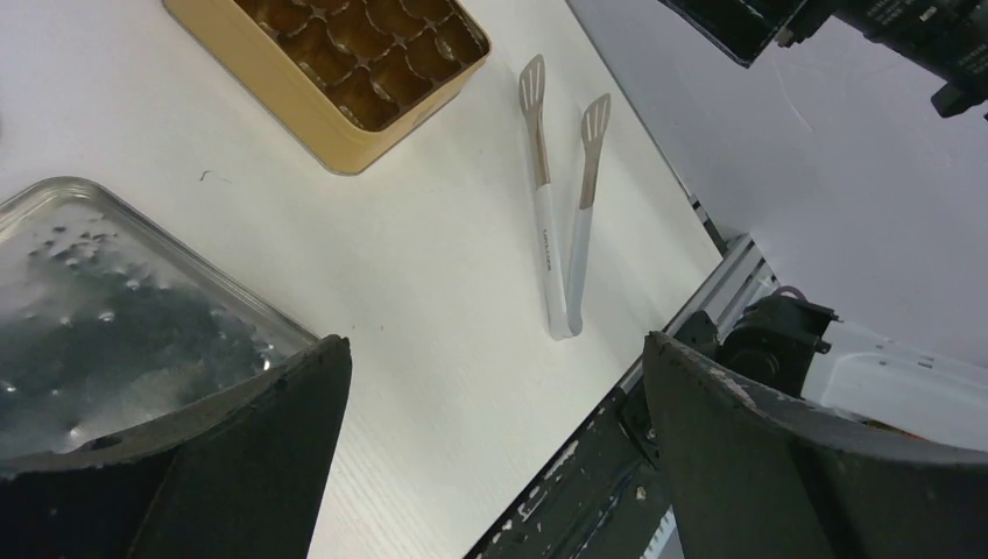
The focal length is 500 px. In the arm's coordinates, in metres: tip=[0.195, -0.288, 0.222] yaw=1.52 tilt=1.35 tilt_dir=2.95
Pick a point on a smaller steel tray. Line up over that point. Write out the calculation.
Smaller steel tray: pixel (135, 332)
Spot straight below the gripper: (312, 430)
Gap right in the picture: about -0.102 m
Gap up in the picture: about 0.044 m
Picture right, in the arm's axes = (cos(yaw), sin(yaw)) = (cos(1.52), sin(1.52)) = (0.051, 0.999)
Picture up, in the arm's axes = (-sin(yaw), cos(yaw)) = (-0.999, 0.051)
Move = gap right * picture right + gap up * picture up = -0.102 * (0.051, 0.999) + 0.044 * (-0.999, 0.051) = (-0.049, -0.100) m
Goal = tip + move = (0.195, -0.288) + (-0.049, -0.100) = (0.146, -0.388) m
Distance to move = sqrt((-0.049)^2 + (-0.100)^2) = 0.111 m
Lined up before the move (within 0.02 m)? 0.111 >= 0.02, so no
